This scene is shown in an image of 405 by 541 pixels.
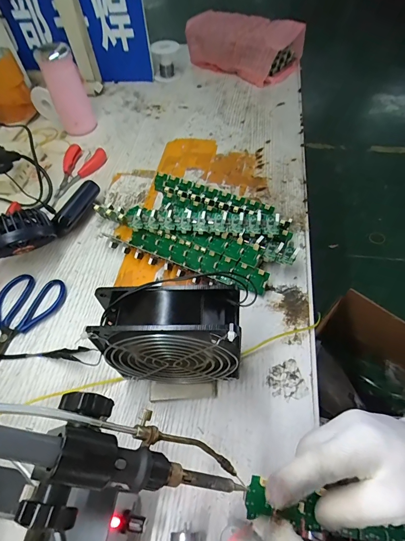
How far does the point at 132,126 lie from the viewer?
2.032 ft

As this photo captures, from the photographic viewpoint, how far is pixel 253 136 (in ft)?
1.880

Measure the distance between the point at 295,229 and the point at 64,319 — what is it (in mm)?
325

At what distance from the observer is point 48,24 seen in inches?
25.60

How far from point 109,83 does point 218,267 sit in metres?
0.569

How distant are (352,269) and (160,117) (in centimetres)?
82.0

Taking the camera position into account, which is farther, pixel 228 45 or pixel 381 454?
pixel 228 45

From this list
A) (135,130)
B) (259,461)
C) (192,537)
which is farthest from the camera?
(135,130)

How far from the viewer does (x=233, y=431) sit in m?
0.309

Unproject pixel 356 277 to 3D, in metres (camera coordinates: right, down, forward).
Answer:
(0.514, 0.025, 1.074)

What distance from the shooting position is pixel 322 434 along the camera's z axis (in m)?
0.254

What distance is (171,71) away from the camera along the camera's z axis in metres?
0.708

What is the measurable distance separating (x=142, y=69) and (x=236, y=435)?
0.733 m

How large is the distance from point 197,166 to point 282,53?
363 mm

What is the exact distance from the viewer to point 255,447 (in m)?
0.301

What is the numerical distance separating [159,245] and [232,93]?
418 millimetres

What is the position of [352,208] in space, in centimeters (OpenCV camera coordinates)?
(70.6, -29.2, 150.6)

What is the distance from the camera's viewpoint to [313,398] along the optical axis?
320mm

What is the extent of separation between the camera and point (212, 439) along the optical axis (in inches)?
12.05

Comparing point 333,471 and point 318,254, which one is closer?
point 333,471

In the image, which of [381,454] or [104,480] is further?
[381,454]

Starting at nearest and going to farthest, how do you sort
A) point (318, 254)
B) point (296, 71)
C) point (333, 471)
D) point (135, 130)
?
1. point (333, 471)
2. point (135, 130)
3. point (296, 71)
4. point (318, 254)

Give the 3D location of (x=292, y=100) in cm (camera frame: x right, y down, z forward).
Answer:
(17.5, -33.3, 62.7)
